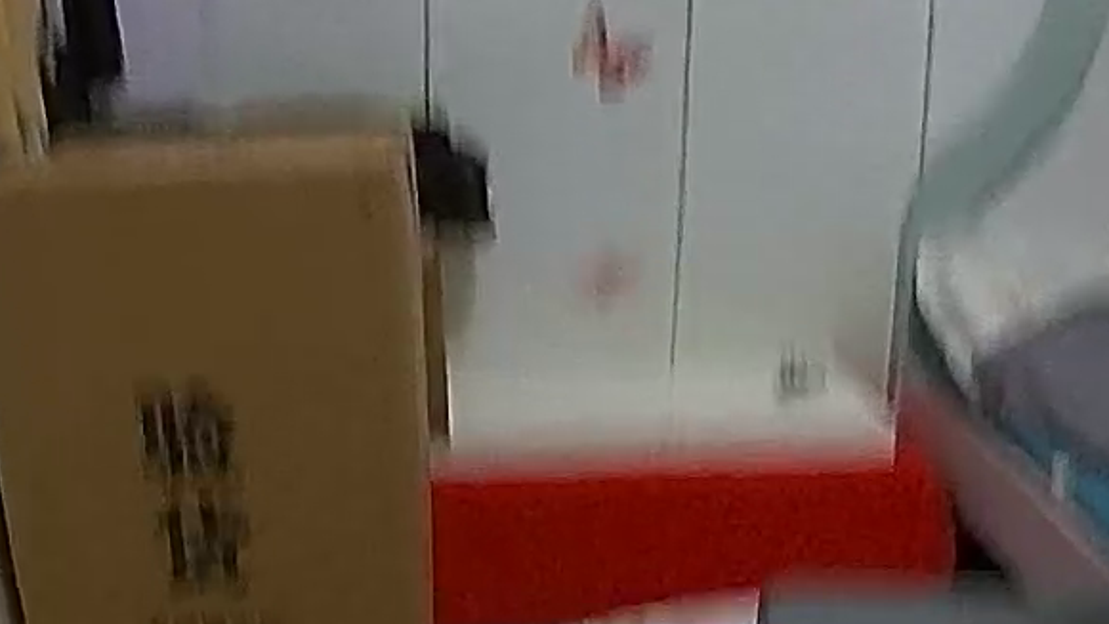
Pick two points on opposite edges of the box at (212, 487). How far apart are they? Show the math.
Physical size ≈ 44.3 cm
Edges: (4, 511), (425, 464)
Size in the image = √((425 - 4)² + (511 - 464)²) = 424 px
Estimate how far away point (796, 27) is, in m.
1.67
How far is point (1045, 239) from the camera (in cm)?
177.2
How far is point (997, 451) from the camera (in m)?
1.48
